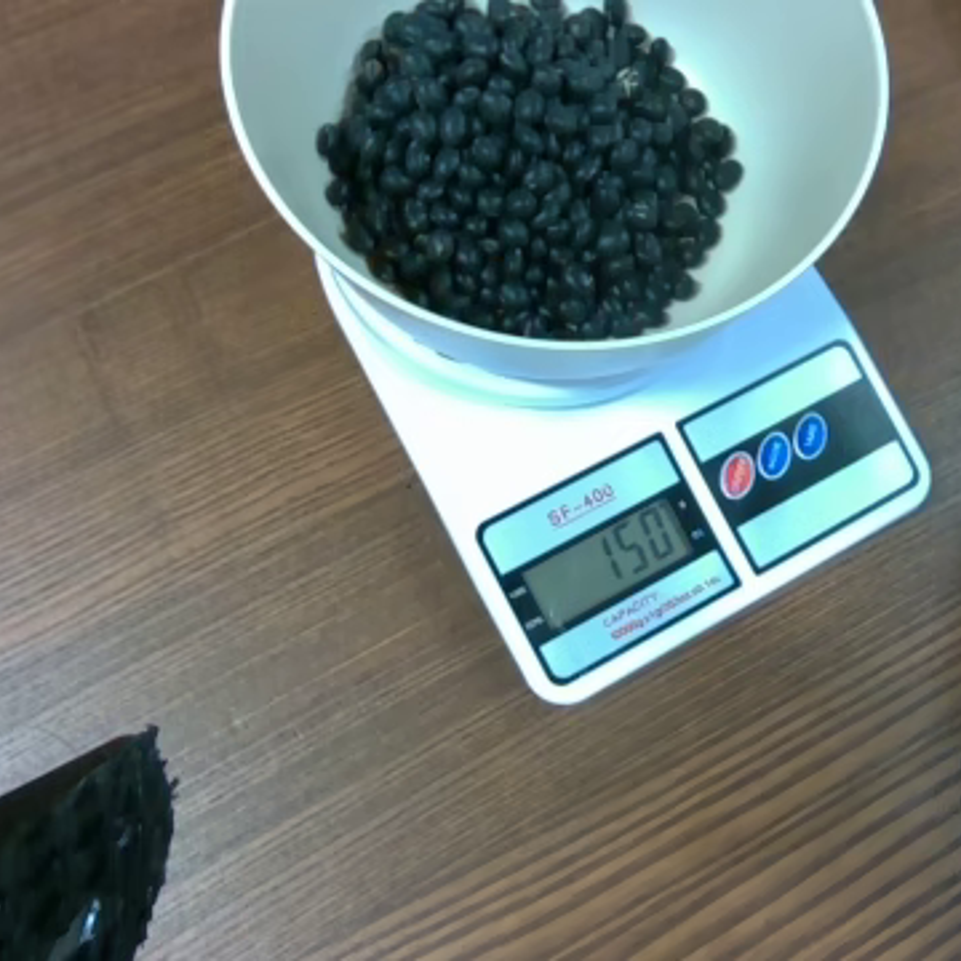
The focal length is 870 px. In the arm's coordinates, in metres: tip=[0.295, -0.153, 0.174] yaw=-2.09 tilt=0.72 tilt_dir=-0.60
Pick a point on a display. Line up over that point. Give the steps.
Display: pixel (639, 545)
Going straight down, the gripper lands at: (546, 739)
Error right in the image ≈ 0.027 m
Error up in the image ≈ 0.059 m
Image right, in the arm's axes = (cos(yaw), sin(yaw)) = (cos(-2.09), sin(-2.09)) = (-0.496, -0.868)
Image up, in the arm's axes = (-sin(yaw), cos(yaw)) = (0.868, -0.496)
Move = error right × image right + error up × image up = 0.027 × (-0.496, -0.868) + 0.059 × (0.868, -0.496) = (0.038, -0.053) m
Target = tip + move = (0.295, -0.153) + (0.038, -0.053) = (0.333, -0.206) m
Distance to move = √(0.038² + (-0.053)²) = 0.065 m
Already lined up (within 0.02 m)? 0.065 ≥ 0.02, so no
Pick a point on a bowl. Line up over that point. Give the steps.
Bowl: pixel (783, 62)
Going straight down, the gripper lands at: (546, 739)
Error right in the image ≈ 0.065 m
Error up in the image ≈ 0.200 m
Image right, in the arm's axes = (cos(yaw), sin(yaw)) = (cos(-2.09), sin(-2.09)) = (-0.496, -0.868)
Image up, in the arm's axes = (-sin(yaw), cos(yaw)) = (0.868, -0.496)
Move = error right × image right + error up × image up = 0.065 × (-0.496, -0.868) + 0.200 × (0.868, -0.496) = (0.141, -0.156) m
Target = tip + move = (0.295, -0.153) + (0.141, -0.156) = (0.436, -0.309) m
Distance to move = √(0.141² + (-0.156)²) = 0.210 m
Already lined up (within 0.02 m)? 0.210 ≥ 0.02, so no
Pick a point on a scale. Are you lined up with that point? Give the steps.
Scale: pixel (647, 495)
Going straight down, the gripper lands at: (546, 739)
Error right in the image ≈ 0.029 m
Error up in the image ≈ 0.076 m
Image right, in the arm's axes = (cos(yaw), sin(yaw)) = (cos(-2.09), sin(-2.09)) = (-0.496, -0.868)
Image up, in the arm's axes = (-sin(yaw), cos(yaw)) = (0.868, -0.496)
Move = error right × image right + error up × image up = 0.029 × (-0.496, -0.868) + 0.076 × (0.868, -0.496) = (0.052, -0.063) m
Target = tip + move = (0.295, -0.153) + (0.052, -0.063) = (0.347, -0.216) m
Distance to move = √(0.052² + (-0.063)²) = 0.082 m
Lined up (within 0.02 m)? 0.082 ≥ 0.02, so no
